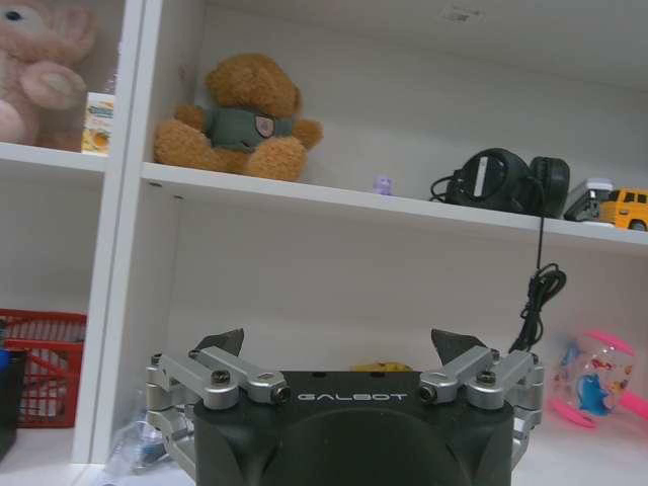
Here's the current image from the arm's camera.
Is the surface at (563, 310) more remote from the camera than the surface at (293, 210)? Write 1 for yes and 0 for no. 1
The surface at (411, 312) — depth? No need to be exact. about 75 cm
What's the range from the camera to the surface at (24, 280)? No need to be exact. about 65 cm
Along the viewing direction, how far away is the surface at (68, 354)? No need to be exact. about 50 cm
camera to the surface at (281, 333) longer than camera to the surface at (343, 210)? Write 1 for yes and 0 for no. 1
